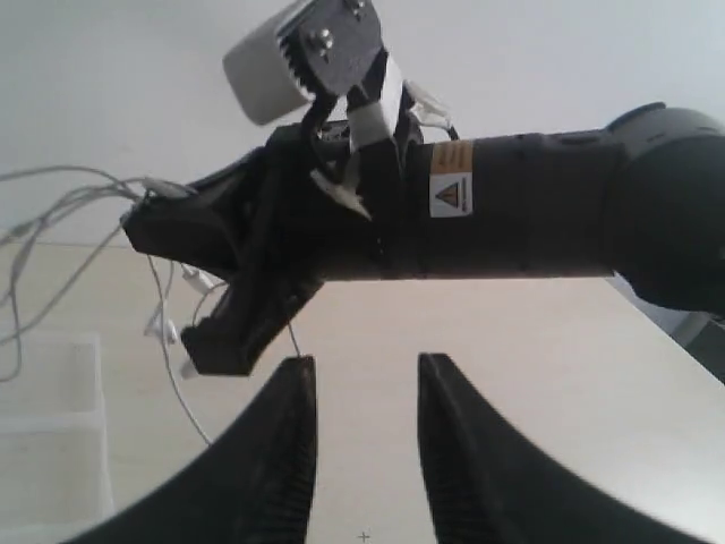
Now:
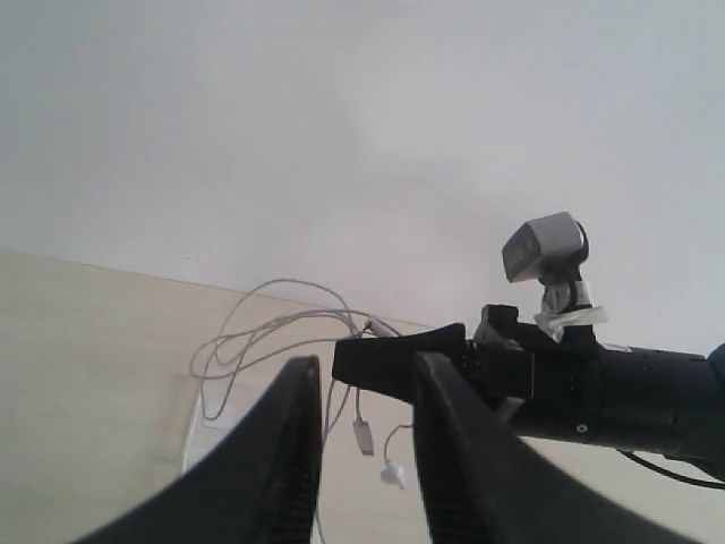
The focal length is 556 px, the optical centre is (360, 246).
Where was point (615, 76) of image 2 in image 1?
out of view
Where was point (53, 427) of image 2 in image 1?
out of view
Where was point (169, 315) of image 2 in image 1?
out of view
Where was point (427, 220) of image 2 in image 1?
[209, 139]
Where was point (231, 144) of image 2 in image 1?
out of view
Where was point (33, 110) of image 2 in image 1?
out of view
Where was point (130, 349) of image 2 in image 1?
out of view
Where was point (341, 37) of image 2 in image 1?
out of view
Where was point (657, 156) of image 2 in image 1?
[424, 61]
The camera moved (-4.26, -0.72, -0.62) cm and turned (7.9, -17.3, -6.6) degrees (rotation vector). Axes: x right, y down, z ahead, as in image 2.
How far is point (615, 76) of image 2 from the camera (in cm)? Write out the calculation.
In image 1: out of view, so can't triangulate
Estimated depth ≈ 57.7 cm
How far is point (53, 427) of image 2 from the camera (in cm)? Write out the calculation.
In image 1: out of view, so can't triangulate
Estimated depth ≈ 45.8 cm
